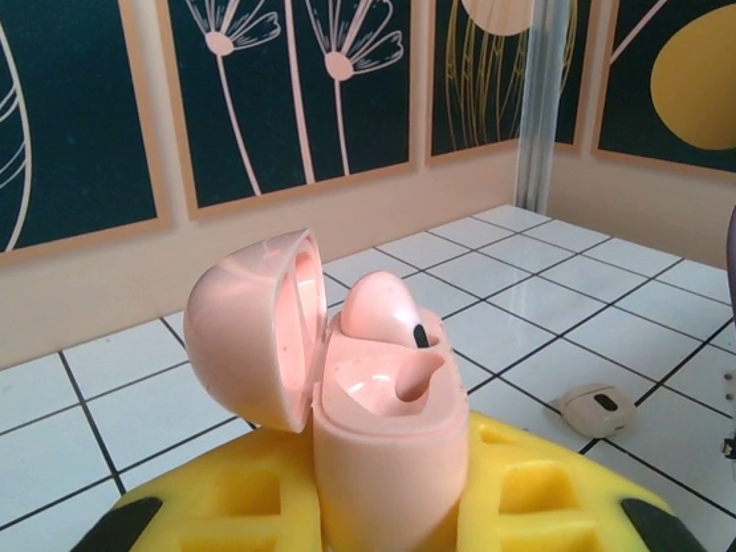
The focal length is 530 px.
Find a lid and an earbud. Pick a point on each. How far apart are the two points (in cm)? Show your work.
Lid: pixel (256, 313), depth ≈ 6.2 cm
Earbud: pixel (379, 311), depth ≈ 8.5 cm
Offset in the image plane ≈ 1.5 cm
Depth offset = 8.5 - 6.2 = 2.3 cm
Distance = √(offset in the image plane² + depth offset²) = √(1.5² + 2.3²) = 2.7 cm
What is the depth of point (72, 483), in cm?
36.5
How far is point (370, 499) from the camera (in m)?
0.06
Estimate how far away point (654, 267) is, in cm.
67.5
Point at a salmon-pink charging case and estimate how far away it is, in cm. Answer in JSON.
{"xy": [267, 354], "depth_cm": 6.1}
